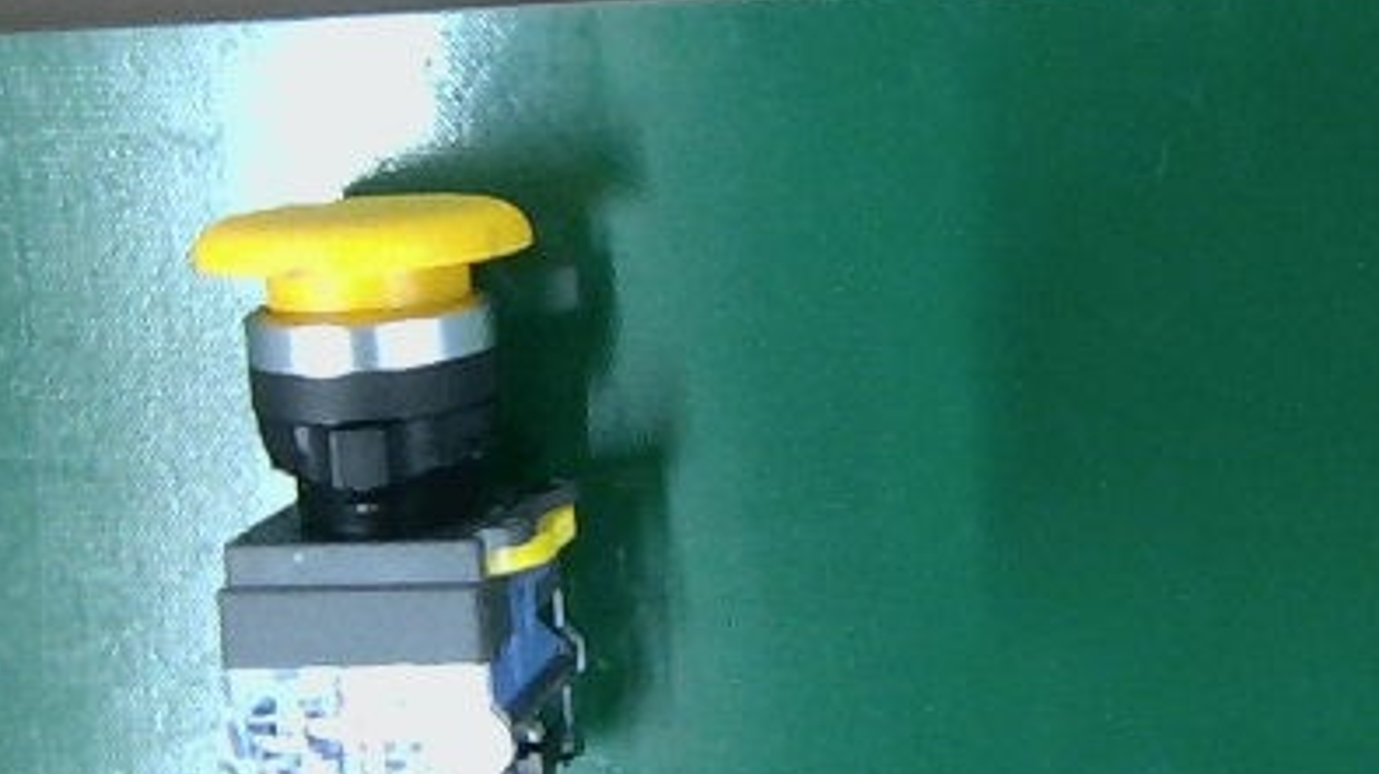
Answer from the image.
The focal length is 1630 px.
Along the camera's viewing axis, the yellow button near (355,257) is 0.19 m out.
